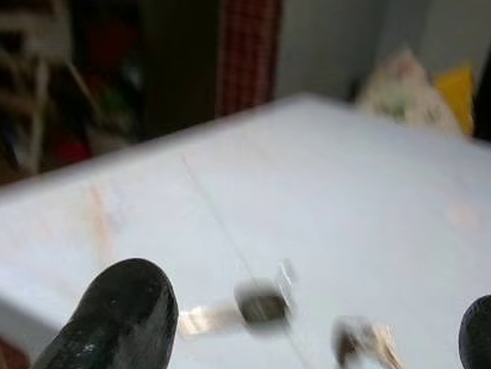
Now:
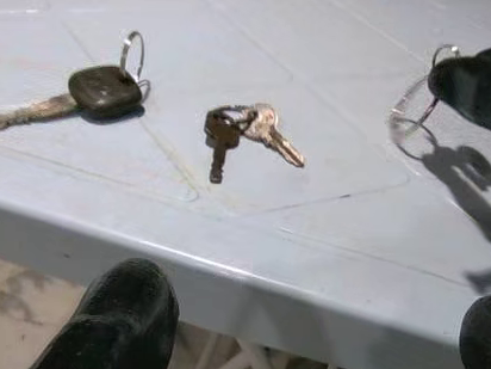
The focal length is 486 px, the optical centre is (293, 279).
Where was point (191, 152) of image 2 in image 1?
[325, 367]
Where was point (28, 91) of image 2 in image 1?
[209, 301]
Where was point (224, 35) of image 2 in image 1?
[361, 255]
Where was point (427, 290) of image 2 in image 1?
out of view
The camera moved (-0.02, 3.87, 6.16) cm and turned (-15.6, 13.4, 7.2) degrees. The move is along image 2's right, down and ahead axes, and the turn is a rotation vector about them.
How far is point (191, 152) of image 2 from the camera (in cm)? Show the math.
In image 1: (325, 367)
Lens distortion: small
Corrected for the turn = (325, 367) rotated by (15.6, -13.4, -7.2) degrees = (213, 236)
Disparity in y = 236 - 152 = 84 px
Pixels from centre = 236 - 279 = -43 px
Depth = (focal length × move down - pixels from centre × move ahead) / disparity = (486 × 3.87 - (-43) × 6.16) / 84 = (1880.82 - (-264.88)) / 84 = 2145.7 / 84 = 25.5 cm
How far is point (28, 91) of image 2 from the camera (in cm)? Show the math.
In image 1: (209, 301)
Lens distortion: small
Corrected for the turn = (209, 301) rotated by (15.6, -13.4, -7.2) degrees = (76, 182)
Disparity in y = 182 - 91 = 91 px
Pixels from centre = 182 - 279 = -97 px
Depth = (focal length × move down - pixels from centre × move ahead) / disparity = (486 × 3.87 - (-97) × 6.16) / 91 = (1880.82 - (-597.52)) / 91 = 2478.34 / 91 = 27.2 cm
